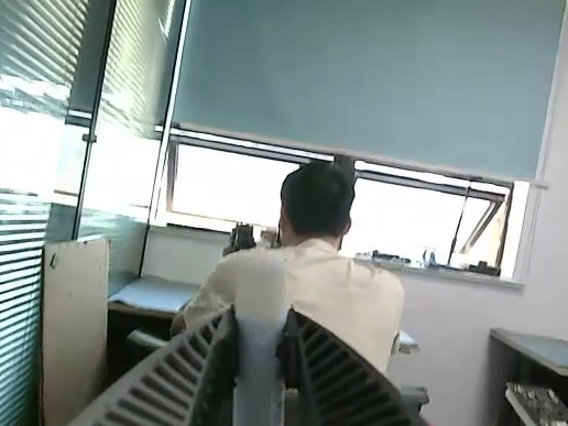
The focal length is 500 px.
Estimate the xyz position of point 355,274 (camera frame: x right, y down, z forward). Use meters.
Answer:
(0.153, 0.133, 1.066)

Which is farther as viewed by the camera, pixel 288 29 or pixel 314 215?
pixel 288 29

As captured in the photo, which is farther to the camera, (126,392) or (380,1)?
(380,1)

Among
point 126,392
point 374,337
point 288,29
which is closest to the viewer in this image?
point 126,392

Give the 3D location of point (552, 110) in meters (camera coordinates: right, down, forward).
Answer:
(1.271, -0.485, 2.401)

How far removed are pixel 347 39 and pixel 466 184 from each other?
2.969ft

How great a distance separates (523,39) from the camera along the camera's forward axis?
2.349 m

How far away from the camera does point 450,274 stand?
7.971 ft

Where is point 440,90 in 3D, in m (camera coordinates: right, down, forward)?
(0.727, -0.565, 2.339)

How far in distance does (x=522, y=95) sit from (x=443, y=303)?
1.046 meters

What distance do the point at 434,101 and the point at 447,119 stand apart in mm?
103

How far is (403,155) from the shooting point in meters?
2.339

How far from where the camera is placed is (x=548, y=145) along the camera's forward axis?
2.406 metres

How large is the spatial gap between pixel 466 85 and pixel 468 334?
1.187m

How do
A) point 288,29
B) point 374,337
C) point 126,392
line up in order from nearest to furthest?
point 126,392, point 374,337, point 288,29

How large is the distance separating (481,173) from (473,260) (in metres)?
0.447

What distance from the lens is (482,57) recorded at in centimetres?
234.2

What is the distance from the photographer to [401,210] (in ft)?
8.156

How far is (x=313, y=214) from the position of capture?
1.152 metres

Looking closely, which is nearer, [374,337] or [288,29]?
[374,337]

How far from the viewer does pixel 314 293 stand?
3.382 ft

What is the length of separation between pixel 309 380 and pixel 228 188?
236.6cm

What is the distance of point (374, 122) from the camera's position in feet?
7.640
